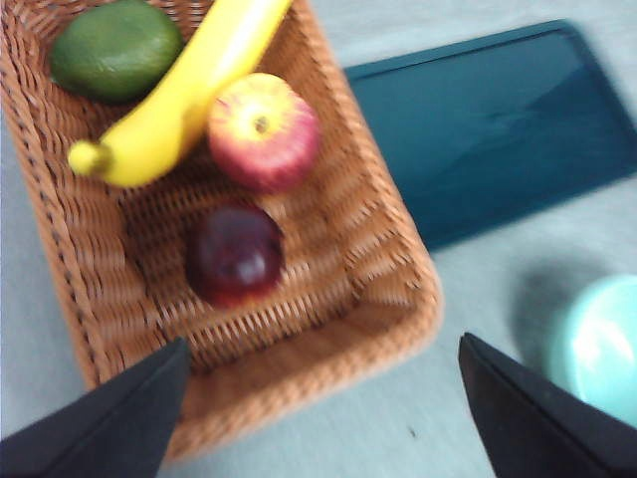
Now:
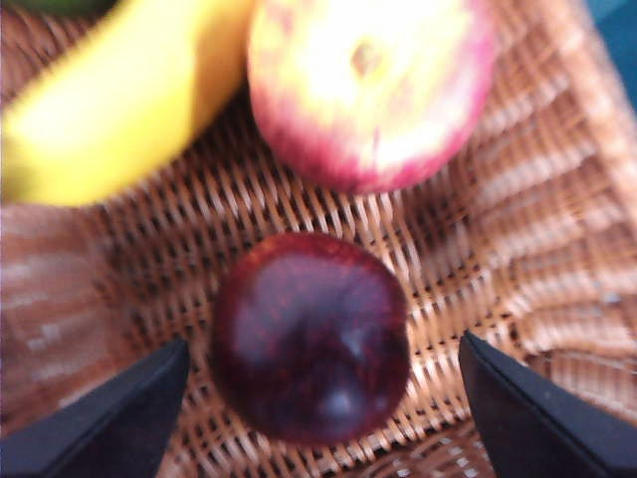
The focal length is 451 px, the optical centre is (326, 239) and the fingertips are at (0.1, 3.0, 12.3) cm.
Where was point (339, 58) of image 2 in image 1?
[249, 124]
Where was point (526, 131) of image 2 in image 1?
[343, 168]
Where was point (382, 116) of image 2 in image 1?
[268, 148]
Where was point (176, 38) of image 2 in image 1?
[174, 114]
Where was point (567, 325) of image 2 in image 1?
[372, 266]
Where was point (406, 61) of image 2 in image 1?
[277, 127]
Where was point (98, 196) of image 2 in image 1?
[133, 183]
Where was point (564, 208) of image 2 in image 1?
[361, 203]
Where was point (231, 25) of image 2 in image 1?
[200, 110]
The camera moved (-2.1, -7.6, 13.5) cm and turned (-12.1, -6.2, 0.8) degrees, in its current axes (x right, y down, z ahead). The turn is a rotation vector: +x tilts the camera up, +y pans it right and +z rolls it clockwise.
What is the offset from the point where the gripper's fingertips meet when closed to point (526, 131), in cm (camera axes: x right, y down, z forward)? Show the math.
Same point in image 1: (343, 168)
Lens distortion: small
With the camera's turn undone = (343, 168) rotated by (12.1, 6.2, -0.8) degrees = (393, 63)
Parallax in x = 393 - 526 = -133 px
Pixels from centre = 393 - 326 = 67 px
Depth = (focal length × move right - pixels from centre × move ahead) / parallax = (451 × (-2.1) - 67 × 13.5) / (-133) = (-947.1 - 904.5) / (-133) = -1851.6 / (-133) = 13.9 cm
Right of the camera = (x - centre x) × depth / focal length = (526 - 326) × 13.9 / 451 = 6.2 cm
Down from the camera = (y - centre y) × depth / focal length = (131 - 239) × 13.9 / 451 = -3.3 cm
Offset = (right, down, depth) - fingertips = (6.2, -3.3, 13.9) - (0.1, 3.0, 12.3) = (6.1, -6.3, 1.6) cm
Between the fingers? no
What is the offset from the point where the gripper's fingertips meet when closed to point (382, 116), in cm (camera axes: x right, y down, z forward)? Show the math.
Same point in image 1: (268, 148)
Lens distortion: small
With the camera's turn undone = (268, 148) rotated by (12.1, 6.2, -0.8) degrees = (313, 45)
Parallax in y = 45 - 116 = -71 px
Pixels from centre = 45 - 239 = -194 px
Depth = (focal length × move down - pixels from centre × move ahead) / parallax = (451 × (-7.6) - (-194) × 13.5) / (-71) = (-3427.6 - (-2619)) / (-71) = -808.6 / (-71) = 11.4 cm
Right of the camera = (x - centre x) × depth / focal length = (382 - 326) × 11.4 / 451 = 1.4 cm
Down from the camera = (y - centre y) × depth / focal length = (116 - 239) × 11.4 / 451 = -3.1 cm
Offset = (right, down, depth) - fingertips = (1.4, -3.1, 11.4) - (0.1, 3.0, 12.3) = (1.3, -6.1, -0.9) cm
Between the fingers? no
